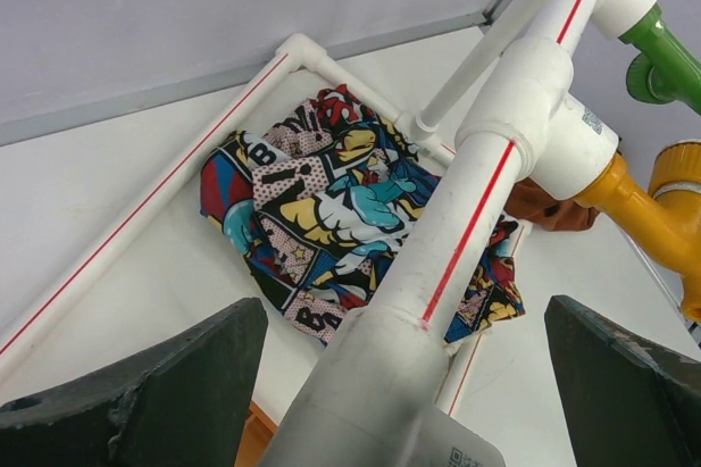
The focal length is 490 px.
[request] Tell me how much farther the gripper must advance to line up with the pipe at [456, 241]. Measure in centimetres.
[reply] 2.1
[request] Tell me how much farther the gripper must advance to line up with the faucets at [649, 224]. Measure in centimetres.
[reply] 6.6
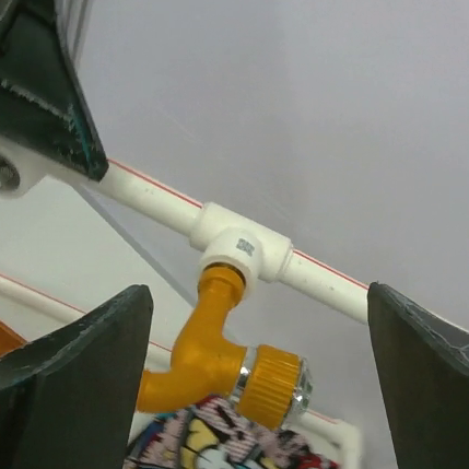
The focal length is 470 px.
[request] Tell me how much farther the gripper must advance to line up with the orange-yellow faucet at [223, 359]. Measure in centimetres.
[reply] 2.0
